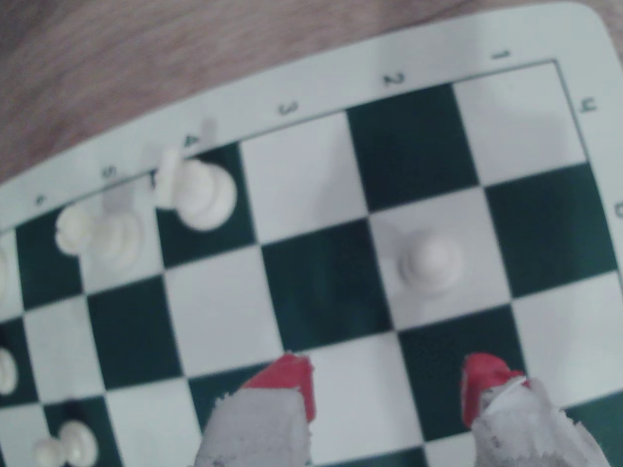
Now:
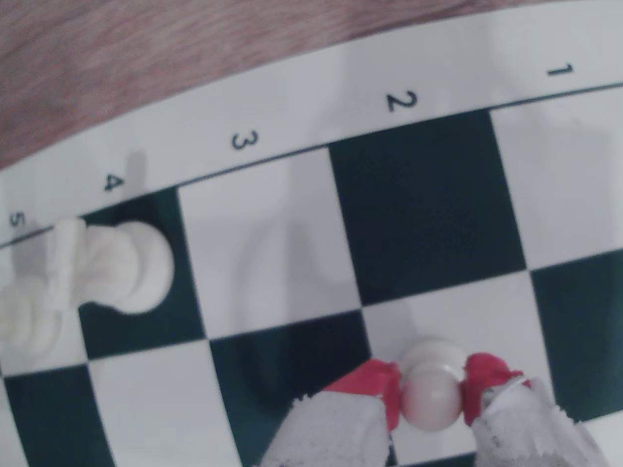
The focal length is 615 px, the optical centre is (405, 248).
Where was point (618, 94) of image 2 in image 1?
[542, 68]
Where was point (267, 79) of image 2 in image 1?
[302, 69]
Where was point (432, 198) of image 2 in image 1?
[415, 142]
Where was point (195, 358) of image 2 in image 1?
[250, 260]
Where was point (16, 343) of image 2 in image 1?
[106, 256]
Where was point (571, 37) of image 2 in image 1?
[508, 33]
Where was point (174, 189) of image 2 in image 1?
[238, 143]
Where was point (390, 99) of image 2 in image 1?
[386, 79]
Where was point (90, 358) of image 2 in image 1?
[166, 268]
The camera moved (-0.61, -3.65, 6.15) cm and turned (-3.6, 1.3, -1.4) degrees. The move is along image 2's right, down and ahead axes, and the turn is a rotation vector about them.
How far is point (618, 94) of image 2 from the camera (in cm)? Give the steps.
In image 1: (542, 68)
Lens distortion: too large to triangulate
Depth ≈ 13.3 cm
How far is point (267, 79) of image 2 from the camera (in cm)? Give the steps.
In image 1: (302, 69)
Lens distortion: too large to triangulate
Depth ≈ 13.7 cm
